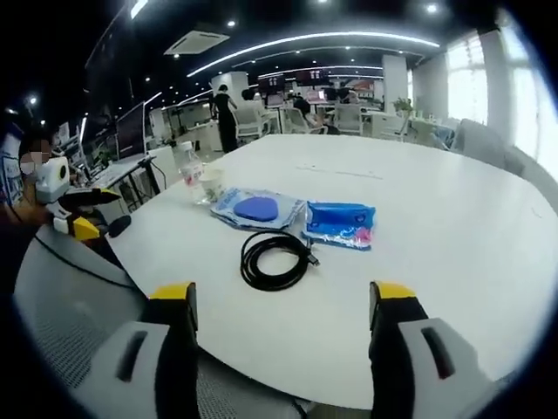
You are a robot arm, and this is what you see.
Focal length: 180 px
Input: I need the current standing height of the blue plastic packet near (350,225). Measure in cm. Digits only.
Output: 4.1
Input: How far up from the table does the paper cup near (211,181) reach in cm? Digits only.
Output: 8.0
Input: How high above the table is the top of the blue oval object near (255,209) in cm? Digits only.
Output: 1.5
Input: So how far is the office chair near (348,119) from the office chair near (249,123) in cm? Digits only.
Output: 171.4
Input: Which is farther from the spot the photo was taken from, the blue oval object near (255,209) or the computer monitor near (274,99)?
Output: computer monitor
